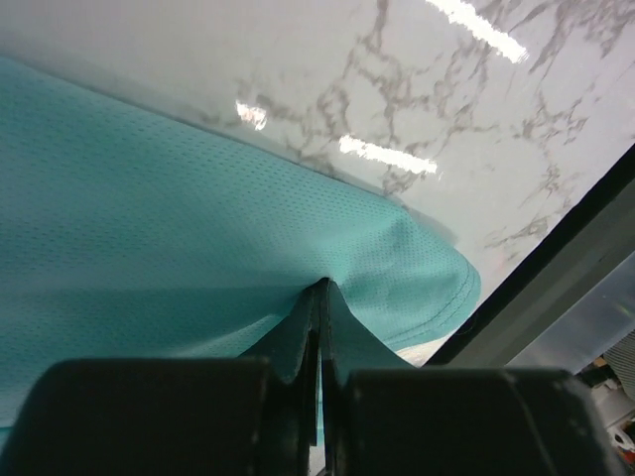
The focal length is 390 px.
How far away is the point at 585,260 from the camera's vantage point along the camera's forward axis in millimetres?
271

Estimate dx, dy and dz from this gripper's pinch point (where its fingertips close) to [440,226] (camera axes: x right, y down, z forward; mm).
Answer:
(50, -24, 13)

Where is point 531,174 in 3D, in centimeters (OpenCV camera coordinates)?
(9.0, -2.8, 16.7)

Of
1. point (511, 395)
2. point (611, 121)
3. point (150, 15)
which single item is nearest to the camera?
point (511, 395)

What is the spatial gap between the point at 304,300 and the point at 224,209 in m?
0.036

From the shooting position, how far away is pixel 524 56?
11.7 centimetres

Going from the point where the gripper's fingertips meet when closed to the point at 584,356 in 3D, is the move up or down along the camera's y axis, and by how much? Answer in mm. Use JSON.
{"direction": "down", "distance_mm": 163}

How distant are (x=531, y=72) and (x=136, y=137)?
0.390 ft

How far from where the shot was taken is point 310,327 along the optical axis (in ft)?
0.315

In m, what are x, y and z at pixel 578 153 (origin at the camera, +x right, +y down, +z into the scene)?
(0.115, -0.039, 0.173)

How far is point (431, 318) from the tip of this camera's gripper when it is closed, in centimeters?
7.0

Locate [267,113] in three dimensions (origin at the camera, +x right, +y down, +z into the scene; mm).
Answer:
(-13, -30, 92)

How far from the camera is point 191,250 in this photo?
4.14 inches

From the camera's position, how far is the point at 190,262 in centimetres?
10.8

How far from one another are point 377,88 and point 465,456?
0.091 meters

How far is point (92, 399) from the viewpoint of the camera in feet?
0.105

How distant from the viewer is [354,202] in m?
0.122

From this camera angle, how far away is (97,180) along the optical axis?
0.083 metres

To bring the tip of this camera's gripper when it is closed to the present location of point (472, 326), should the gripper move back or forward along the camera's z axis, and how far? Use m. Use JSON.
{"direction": "forward", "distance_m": 0.124}

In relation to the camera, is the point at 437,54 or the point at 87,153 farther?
the point at 437,54

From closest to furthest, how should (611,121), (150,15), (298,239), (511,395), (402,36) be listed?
(511,395), (150,15), (402,36), (298,239), (611,121)

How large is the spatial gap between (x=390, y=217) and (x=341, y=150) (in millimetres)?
36

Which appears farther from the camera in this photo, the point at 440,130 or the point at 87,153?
the point at 440,130

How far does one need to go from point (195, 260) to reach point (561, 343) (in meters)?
0.467

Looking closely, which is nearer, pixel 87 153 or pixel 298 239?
pixel 87 153

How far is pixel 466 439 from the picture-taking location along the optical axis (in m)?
0.030

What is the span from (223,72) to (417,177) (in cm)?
7.6
